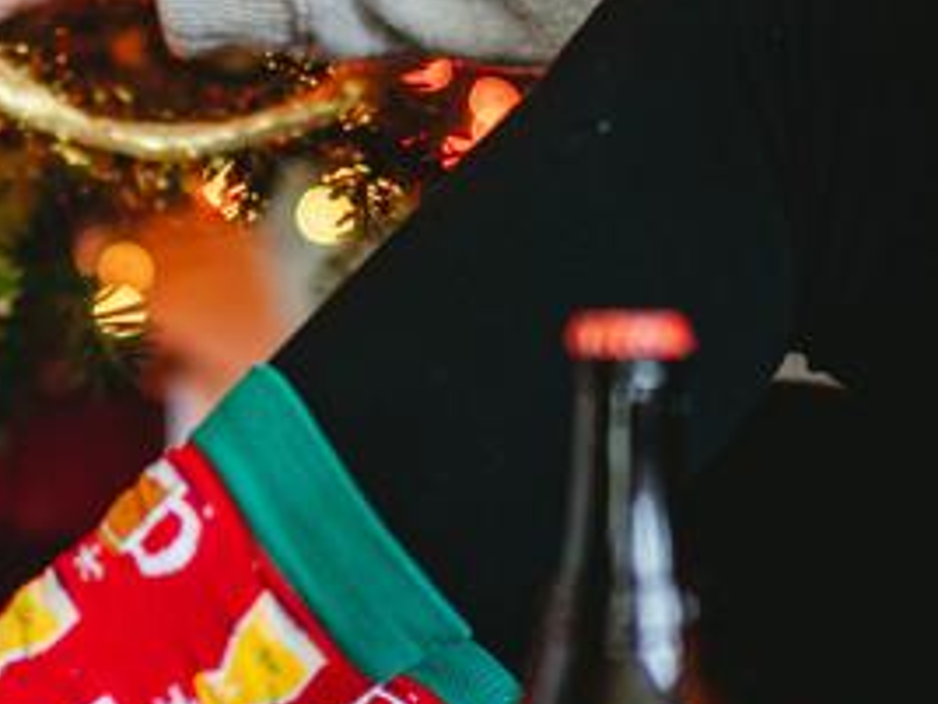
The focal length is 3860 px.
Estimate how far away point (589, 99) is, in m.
1.062
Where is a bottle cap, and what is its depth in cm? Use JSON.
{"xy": [628, 334], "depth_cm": 94.6}
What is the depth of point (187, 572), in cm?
108.8
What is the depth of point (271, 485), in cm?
107.4
